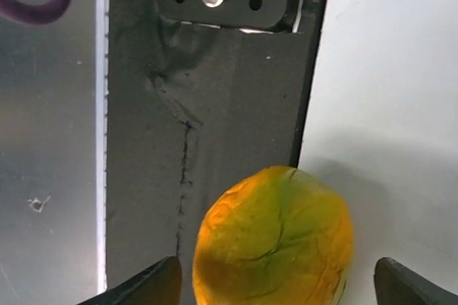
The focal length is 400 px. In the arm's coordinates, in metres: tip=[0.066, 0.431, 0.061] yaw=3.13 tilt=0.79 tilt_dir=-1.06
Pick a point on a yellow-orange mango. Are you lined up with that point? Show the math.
Yellow-orange mango: pixel (271, 278)
Going straight down, the gripper lands at: (272, 257)
Error right in the picture ≈ 0.006 m
Error up in the picture ≈ -0.002 m
Picture right, in the arm's axes = (cos(yaw), sin(yaw)) = (cos(3.13), sin(3.13)) = (-1.000, 0.012)
Picture up, in the arm's axes = (-sin(yaw), cos(yaw)) = (-0.012, -1.000)
Move = error right × picture right + error up × picture up = 0.006 × (-1.000, 0.012) + (-0.002) × (-0.012, -1.000) = (-0.006, 0.002) m
Target = tip + move = (0.066, 0.431) + (-0.006, 0.002) = (0.060, 0.433) m
Length of the move = √((-0.006)² + 0.002²) = 0.006 m
Lined up (within 0.02 m)? 0.006 < 0.02, so yes
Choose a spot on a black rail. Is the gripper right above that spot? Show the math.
Black rail: pixel (215, 125)
Going straight down, the gripper lands at: (272, 257)
Error right in the picture ≈ -0.053 m
Error up in the picture ≈ 0.047 m
Picture right, in the arm's axes = (cos(yaw), sin(yaw)) = (cos(3.13), sin(3.13)) = (-1.000, 0.012)
Picture up, in the arm's axes = (-sin(yaw), cos(yaw)) = (-0.012, -1.000)
Move = error right × picture right + error up × picture up = -0.053 × (-1.000, 0.012) + 0.047 × (-0.012, -1.000) = (0.052, -0.048) m
Target = tip + move = (0.066, 0.431) + (0.052, -0.048) = (0.118, 0.383) m
Length of the move = √(0.052² + (-0.048)²) = 0.071 m
Lined up (within 0.02 m)? 0.071 ≥ 0.02, so no
